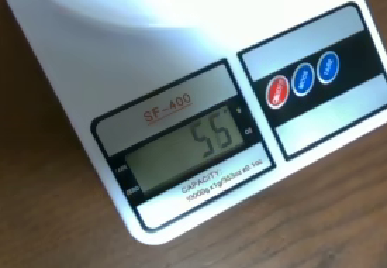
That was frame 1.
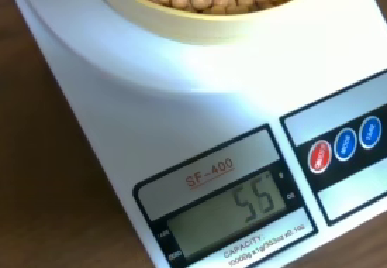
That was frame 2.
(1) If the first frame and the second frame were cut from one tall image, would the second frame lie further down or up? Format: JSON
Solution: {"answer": "up"}
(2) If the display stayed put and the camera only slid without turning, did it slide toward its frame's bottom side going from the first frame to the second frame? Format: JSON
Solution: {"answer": "no"}
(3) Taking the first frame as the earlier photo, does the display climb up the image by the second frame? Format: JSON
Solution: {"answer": "no"}
